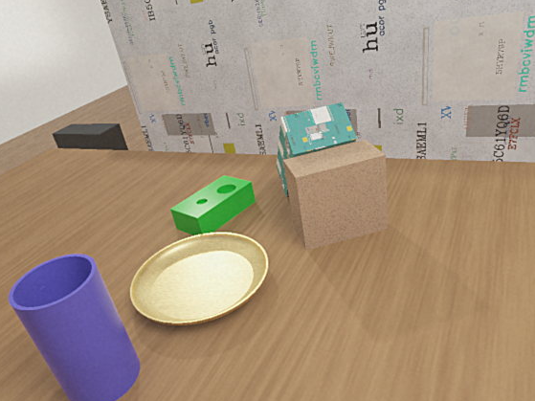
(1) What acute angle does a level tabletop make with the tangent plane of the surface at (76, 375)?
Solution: around 90°
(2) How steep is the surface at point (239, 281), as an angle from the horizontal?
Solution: around 0°
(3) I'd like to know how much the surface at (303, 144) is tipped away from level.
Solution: around 41°
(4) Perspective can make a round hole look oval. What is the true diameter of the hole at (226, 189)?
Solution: around 1 in
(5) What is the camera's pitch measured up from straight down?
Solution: around 62°
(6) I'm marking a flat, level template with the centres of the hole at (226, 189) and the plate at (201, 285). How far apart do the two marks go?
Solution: around 6 in
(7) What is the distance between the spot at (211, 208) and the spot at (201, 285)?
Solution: around 5 in
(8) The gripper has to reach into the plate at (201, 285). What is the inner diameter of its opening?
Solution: around 6 in
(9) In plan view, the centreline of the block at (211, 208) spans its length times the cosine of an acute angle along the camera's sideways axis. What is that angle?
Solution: around 51°
